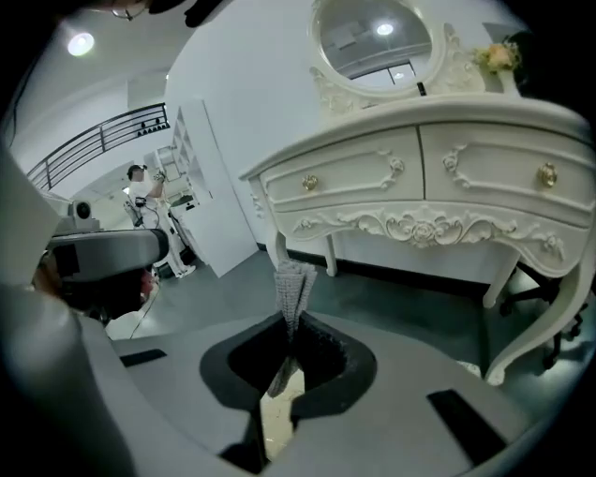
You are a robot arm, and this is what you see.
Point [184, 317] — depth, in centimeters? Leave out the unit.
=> 96.7
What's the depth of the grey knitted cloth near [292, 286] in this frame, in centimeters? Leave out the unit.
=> 10.2
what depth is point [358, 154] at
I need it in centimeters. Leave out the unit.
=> 21.4
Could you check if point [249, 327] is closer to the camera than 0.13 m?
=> Yes
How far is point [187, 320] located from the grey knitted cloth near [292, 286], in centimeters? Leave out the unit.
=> 141.4
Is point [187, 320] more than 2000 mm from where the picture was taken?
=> No
